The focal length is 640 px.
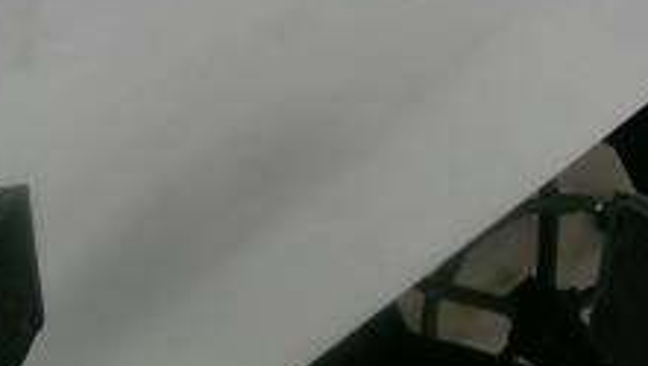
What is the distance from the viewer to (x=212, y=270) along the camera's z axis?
0.538 ft

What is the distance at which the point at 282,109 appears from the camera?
0.514ft

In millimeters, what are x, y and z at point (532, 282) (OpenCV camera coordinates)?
(240, 117, 779)

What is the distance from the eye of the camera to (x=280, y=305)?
17.0 cm

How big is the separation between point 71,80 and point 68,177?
0.024m

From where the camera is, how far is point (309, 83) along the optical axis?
15.6 cm

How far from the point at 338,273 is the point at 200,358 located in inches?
1.72

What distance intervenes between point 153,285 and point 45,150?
0.044 meters

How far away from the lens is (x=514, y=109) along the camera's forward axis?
0.557 feet

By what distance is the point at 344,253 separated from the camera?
170mm

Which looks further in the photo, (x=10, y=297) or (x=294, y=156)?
(x=294, y=156)

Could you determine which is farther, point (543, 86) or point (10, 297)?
point (543, 86)

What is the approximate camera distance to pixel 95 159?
5.91 inches

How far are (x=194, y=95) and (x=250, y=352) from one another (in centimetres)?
7.1

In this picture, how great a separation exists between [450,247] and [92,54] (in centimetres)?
10.5

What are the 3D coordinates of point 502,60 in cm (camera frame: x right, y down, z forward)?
(4.4, -3.1, 16.5)

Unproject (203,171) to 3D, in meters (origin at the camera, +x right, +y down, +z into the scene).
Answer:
(-0.030, -0.003, 0.156)

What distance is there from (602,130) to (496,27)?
41mm

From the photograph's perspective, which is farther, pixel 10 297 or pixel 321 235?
pixel 321 235

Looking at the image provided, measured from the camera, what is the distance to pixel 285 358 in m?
0.175

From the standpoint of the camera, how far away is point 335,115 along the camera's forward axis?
0.160 meters
